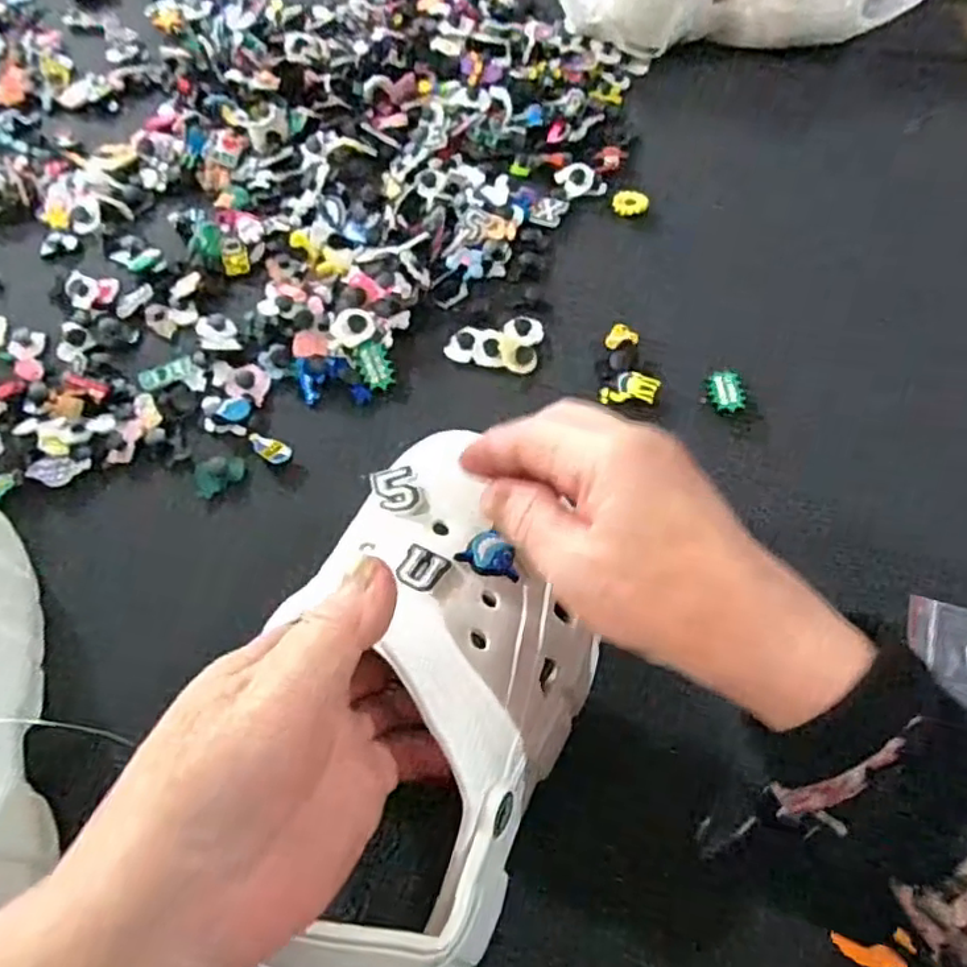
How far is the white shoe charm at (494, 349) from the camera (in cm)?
46.0
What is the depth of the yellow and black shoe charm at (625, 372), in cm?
44.6
